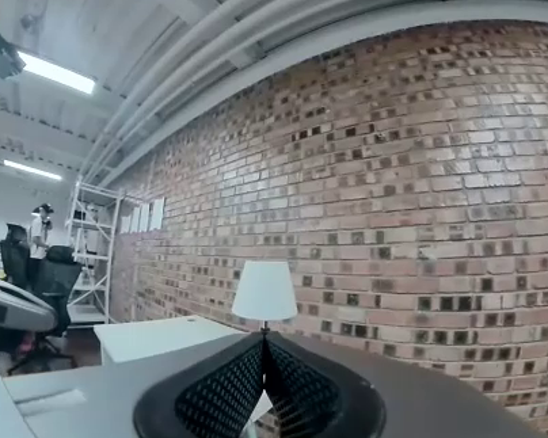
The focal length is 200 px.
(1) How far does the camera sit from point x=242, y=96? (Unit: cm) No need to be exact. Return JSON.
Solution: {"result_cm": 141}
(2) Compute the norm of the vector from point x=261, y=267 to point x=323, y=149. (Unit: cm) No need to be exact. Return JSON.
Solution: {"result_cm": 65}
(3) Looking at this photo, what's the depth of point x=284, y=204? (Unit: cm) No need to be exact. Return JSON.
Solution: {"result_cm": 100}
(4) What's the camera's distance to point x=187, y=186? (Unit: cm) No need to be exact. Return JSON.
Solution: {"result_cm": 152}
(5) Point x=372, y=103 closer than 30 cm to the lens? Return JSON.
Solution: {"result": false}
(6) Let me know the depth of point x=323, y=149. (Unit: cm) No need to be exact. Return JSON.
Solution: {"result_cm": 95}
